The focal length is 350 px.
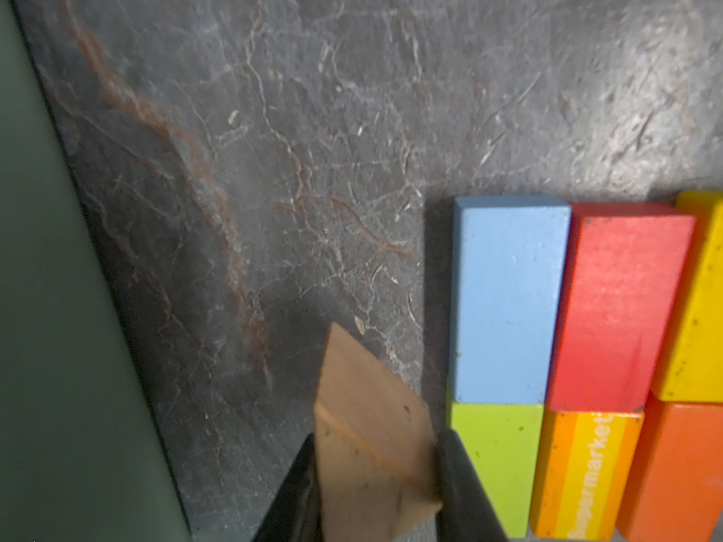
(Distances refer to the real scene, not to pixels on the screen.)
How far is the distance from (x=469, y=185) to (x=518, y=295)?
3.4 centimetres

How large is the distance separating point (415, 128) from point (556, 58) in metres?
0.040

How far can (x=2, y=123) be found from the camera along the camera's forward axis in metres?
0.089

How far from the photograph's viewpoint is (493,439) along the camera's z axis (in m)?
0.118

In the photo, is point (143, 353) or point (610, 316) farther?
point (143, 353)

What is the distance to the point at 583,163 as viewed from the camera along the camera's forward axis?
0.097 m

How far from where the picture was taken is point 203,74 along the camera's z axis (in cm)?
10.1

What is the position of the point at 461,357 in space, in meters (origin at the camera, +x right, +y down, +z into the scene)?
(0.031, 0.025, 0.108)

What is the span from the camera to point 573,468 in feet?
0.391

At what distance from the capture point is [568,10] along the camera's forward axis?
0.084 meters

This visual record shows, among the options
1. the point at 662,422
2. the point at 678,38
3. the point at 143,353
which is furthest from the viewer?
the point at 143,353

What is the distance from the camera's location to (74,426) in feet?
0.350

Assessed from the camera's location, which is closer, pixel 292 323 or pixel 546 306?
pixel 546 306

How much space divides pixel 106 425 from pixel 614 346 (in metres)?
0.161

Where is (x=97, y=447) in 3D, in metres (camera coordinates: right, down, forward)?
(-0.081, 0.051, 0.115)

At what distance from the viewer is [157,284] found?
5.05 inches

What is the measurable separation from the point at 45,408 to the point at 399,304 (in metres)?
0.101
